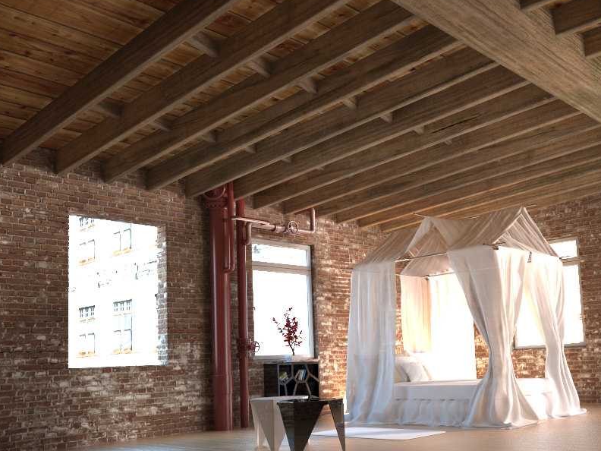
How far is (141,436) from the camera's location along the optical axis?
8.03m

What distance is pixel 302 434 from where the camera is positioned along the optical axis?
5724 mm

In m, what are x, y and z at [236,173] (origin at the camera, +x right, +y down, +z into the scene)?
(-0.79, -0.63, 8.39)

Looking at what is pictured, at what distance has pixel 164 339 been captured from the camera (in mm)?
8595

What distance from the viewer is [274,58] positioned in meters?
6.17

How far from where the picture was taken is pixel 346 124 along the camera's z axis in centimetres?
712

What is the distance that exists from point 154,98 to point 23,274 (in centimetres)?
254

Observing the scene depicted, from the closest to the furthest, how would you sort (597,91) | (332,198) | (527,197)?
(597,91) → (332,198) → (527,197)

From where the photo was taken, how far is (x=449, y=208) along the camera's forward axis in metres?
10.9

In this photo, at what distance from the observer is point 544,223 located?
11.0 meters

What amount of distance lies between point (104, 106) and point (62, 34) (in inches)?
48.0

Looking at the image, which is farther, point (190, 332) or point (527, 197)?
point (527, 197)

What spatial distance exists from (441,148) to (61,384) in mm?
5242

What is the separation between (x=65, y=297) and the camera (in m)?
7.72

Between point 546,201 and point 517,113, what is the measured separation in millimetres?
4366

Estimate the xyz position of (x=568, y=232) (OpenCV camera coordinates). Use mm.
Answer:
(4344, 110, 10656)

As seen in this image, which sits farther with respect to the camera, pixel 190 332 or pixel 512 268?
pixel 190 332

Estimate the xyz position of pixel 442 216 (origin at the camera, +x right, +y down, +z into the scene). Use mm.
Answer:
(2499, -167, 11712)

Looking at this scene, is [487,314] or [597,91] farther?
[487,314]

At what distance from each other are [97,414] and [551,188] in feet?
23.9

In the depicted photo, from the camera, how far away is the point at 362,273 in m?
9.05

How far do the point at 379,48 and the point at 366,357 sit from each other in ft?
14.0

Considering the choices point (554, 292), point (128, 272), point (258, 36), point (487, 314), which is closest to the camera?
point (258, 36)
